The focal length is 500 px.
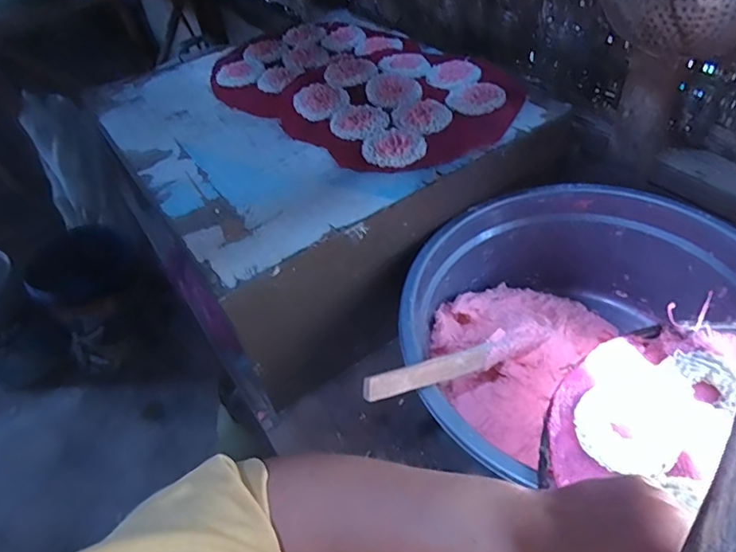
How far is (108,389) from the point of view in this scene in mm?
1660

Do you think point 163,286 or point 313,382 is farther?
point 163,286

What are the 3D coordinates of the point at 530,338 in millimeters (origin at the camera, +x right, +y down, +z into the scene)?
(186, 71, 569)

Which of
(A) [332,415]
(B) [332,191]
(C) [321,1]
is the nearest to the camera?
(B) [332,191]

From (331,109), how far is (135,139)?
0.281m

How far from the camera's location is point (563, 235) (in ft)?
2.235

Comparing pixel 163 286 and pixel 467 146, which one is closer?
pixel 467 146

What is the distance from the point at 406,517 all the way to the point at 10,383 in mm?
1797

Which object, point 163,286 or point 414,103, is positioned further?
point 163,286

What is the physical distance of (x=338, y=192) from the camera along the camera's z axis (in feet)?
1.987

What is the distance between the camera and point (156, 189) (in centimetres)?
64.9

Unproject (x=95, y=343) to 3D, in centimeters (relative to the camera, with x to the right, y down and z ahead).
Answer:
(-88.5, 22.1, 167.6)

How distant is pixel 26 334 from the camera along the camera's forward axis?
1522 mm

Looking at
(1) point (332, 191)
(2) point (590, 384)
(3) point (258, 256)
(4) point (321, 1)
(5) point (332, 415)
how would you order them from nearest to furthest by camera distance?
1. (2) point (590, 384)
2. (3) point (258, 256)
3. (1) point (332, 191)
4. (5) point (332, 415)
5. (4) point (321, 1)

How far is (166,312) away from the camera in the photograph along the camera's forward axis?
6.024 ft

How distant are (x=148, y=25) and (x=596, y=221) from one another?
6.151 feet

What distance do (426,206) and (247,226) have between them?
0.212 m

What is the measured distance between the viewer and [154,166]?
68.3 cm

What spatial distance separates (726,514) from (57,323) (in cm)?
170.6

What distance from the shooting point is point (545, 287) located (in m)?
0.736

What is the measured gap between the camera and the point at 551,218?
66.7 centimetres

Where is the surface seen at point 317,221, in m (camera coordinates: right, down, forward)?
(-0.056, -0.061, 0.566)

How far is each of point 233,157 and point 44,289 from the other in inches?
43.82
